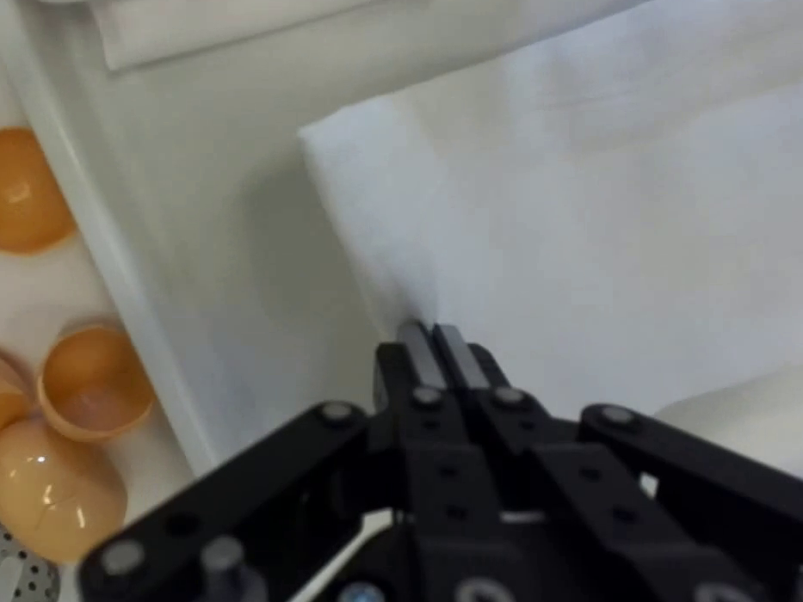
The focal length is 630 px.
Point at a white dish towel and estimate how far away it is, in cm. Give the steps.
Position in the image: (590, 197)
Edge pixels: (570, 33), (681, 398)
Size in the image = sqrt((681 - 570)^2 + (398 - 33)^2) = 382 px
Actual size: about 14.3 cm
Depth = focal length * actual size / size in the image = 630 * 14.3 / 382 = 23.6 cm
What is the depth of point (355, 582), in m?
0.086
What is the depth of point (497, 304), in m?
0.229
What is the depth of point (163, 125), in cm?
23.5
